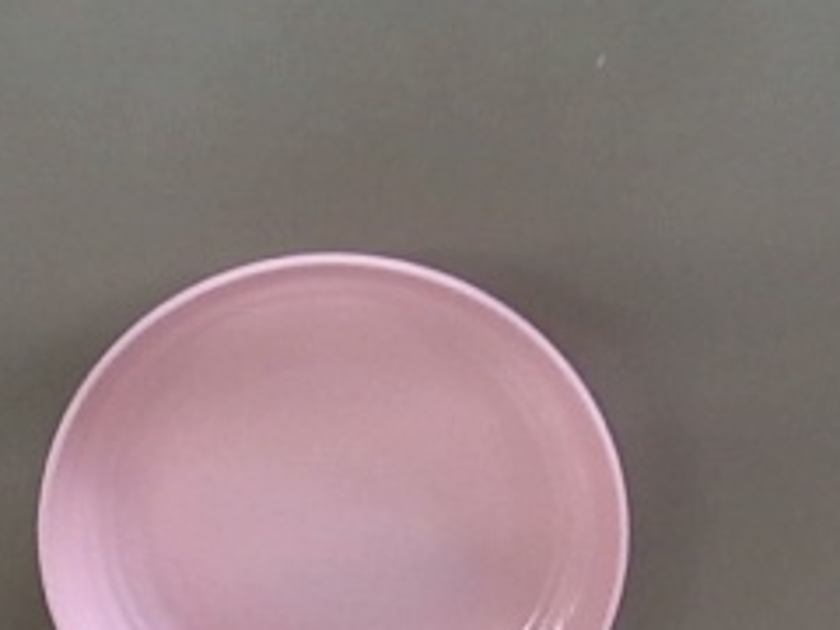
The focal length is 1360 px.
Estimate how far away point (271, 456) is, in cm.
46.7
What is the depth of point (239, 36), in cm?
42.7
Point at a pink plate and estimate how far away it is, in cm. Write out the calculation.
Position in the image: (337, 530)
Edge pixels: (36, 532), (628, 532)
Span in pixels = 628 - 36 = 592 px
Actual span ≈ 19.8 cm
Depth = focal length · actual span / span in pixels = 1360 · 19.8 / 592 = 45.5 cm
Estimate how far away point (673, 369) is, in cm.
46.4
